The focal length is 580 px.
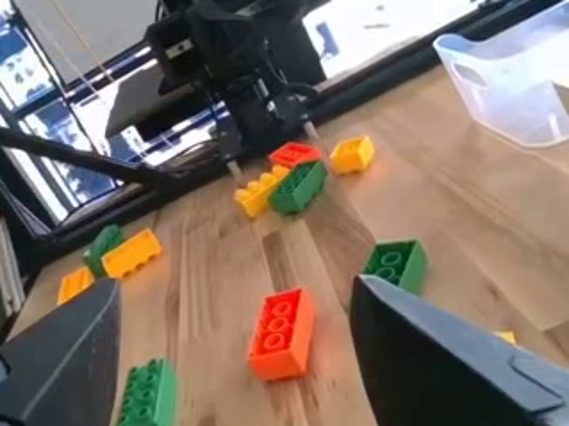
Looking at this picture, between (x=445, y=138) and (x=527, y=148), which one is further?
(x=445, y=138)

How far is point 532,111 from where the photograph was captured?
0.467 m

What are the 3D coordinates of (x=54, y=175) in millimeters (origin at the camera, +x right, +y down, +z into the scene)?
(-363, -59, 870)

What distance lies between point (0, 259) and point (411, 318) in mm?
737

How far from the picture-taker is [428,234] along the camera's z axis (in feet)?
1.472

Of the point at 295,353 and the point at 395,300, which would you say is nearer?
the point at 395,300

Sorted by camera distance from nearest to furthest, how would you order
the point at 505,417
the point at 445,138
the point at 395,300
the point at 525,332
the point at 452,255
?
1. the point at 505,417
2. the point at 395,300
3. the point at 525,332
4. the point at 452,255
5. the point at 445,138

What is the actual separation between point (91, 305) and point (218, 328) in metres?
0.377

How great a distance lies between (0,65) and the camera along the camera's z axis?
10.530ft

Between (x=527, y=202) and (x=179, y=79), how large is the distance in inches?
12.67

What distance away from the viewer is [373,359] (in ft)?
0.323

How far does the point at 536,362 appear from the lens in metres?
0.077

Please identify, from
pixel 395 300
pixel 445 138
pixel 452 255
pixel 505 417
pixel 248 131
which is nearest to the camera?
pixel 505 417

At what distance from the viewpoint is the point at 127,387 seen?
15.88 inches

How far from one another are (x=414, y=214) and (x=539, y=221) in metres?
0.097

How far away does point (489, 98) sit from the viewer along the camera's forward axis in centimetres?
50.0

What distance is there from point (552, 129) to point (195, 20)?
0.309m

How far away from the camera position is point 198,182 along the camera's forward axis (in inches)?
30.23

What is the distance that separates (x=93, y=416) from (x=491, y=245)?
36.3cm

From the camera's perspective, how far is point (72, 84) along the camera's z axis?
10.667ft

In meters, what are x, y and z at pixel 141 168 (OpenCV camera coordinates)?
(-0.191, -0.060, 0.755)

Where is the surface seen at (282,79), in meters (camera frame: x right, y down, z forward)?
(-0.005, -0.174, 0.760)

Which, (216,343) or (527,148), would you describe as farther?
(527,148)
